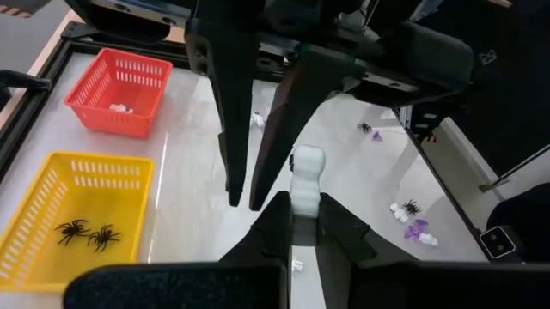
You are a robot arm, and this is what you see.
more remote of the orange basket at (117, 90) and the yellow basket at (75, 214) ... orange basket
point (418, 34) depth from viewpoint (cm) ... 12.4
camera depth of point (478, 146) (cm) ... 237.3
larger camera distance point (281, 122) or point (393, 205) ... point (393, 205)
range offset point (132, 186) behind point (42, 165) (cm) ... 6.0
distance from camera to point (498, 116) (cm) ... 219.6
